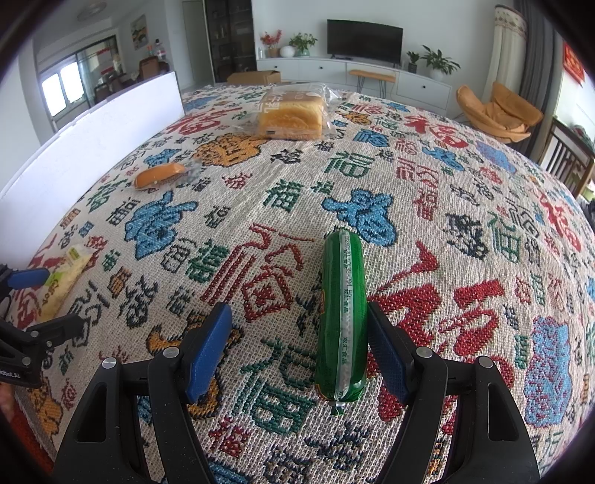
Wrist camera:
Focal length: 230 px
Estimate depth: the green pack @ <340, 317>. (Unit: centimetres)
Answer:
9.7 centimetres
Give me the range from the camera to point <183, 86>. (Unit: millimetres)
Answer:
3097 millimetres
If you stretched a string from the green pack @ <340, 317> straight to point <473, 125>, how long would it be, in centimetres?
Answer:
194.7 centimetres
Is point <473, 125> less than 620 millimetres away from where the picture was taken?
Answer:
No
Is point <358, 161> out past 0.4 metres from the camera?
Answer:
No
